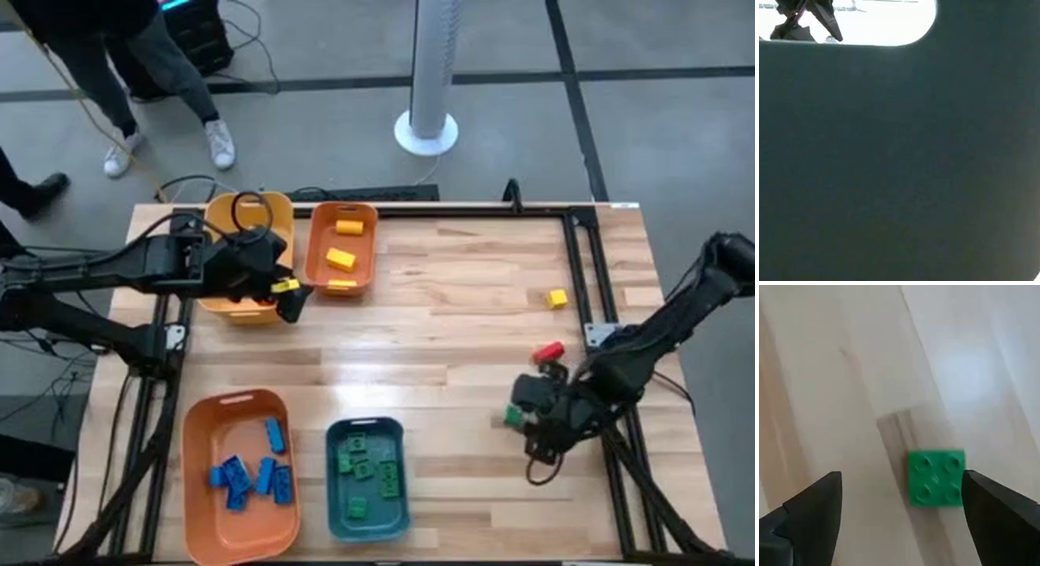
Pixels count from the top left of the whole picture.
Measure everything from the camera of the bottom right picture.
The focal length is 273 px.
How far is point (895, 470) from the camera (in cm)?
17.6
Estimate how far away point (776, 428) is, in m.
0.192
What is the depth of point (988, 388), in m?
0.167
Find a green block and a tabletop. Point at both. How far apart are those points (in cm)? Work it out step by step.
Green block: at (936, 478), depth ≈ 15.8 cm
Tabletop: at (770, 386), depth ≈ 19.4 cm
Difference in the image plane ≈ 12.6 cm
Depth difference = 19.4 − 15.8 = 3.6 cm
Total distance = √(difference in the image plane² + depth difference²) = √(12.6² + 3.6²) = 13.1 cm
